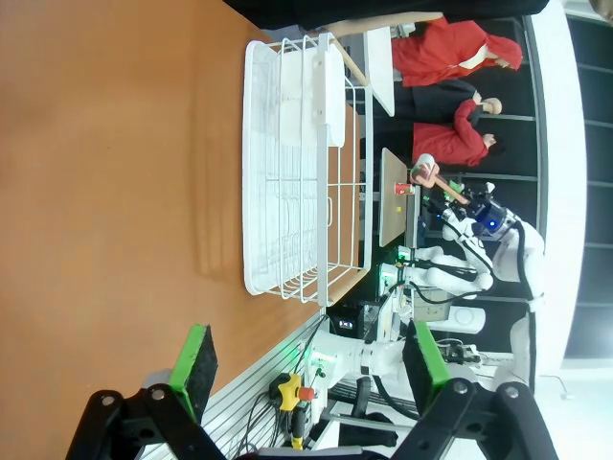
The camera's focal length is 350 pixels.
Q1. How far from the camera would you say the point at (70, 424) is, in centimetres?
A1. The point at (70, 424) sits about 25.1 cm away.

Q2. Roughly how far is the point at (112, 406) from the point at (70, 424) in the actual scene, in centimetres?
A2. 25.6 cm or so.

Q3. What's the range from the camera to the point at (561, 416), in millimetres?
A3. Depth: 2457 mm.

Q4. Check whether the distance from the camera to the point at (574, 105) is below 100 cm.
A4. nope

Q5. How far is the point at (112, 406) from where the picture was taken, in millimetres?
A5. Roughly 102 mm from the viewpoint.

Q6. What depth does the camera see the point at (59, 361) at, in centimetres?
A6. Maybe 25.1 cm.

